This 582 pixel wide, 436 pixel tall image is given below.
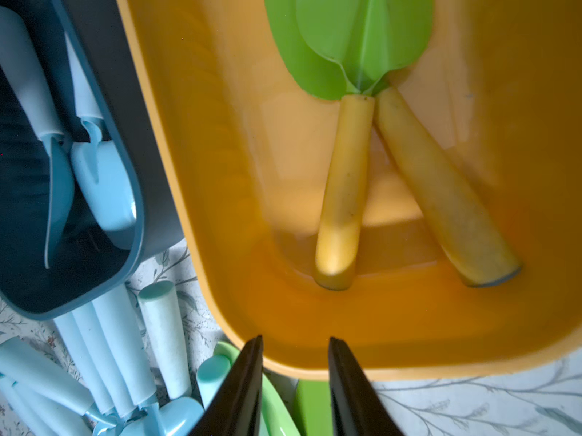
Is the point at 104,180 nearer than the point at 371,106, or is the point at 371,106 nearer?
the point at 371,106

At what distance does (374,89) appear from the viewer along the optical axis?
0.411 feet

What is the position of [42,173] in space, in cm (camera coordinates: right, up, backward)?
(-21.8, 3.7, -22.1)

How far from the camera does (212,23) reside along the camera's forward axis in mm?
158

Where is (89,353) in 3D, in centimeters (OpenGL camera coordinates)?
(-18.1, -11.4, -22.7)

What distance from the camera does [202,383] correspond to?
19.0 centimetres

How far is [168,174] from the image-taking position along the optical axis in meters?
0.118

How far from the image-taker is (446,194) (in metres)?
0.112

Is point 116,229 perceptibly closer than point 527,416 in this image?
No

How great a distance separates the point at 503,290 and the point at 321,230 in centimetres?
8.7

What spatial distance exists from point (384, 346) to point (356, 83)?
11.9cm

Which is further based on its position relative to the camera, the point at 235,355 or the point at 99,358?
the point at 99,358

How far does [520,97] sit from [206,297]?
16.5 centimetres

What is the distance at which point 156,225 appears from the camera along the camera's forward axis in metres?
0.138

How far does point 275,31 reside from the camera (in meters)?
0.136

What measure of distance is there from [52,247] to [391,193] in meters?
0.258

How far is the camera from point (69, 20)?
122 mm

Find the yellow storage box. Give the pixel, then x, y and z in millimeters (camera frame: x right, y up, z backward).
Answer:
(223, 189), at (-39, 16, -146)
